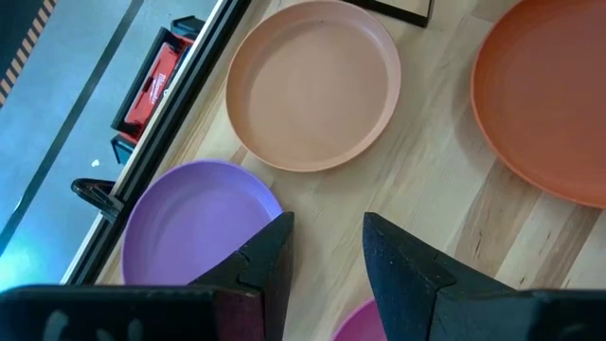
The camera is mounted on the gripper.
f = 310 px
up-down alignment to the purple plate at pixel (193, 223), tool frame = down 0.11m
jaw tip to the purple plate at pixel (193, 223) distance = 0.27m
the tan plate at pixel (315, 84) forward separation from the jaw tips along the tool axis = 0.25m
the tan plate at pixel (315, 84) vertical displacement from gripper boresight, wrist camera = up 0.03m
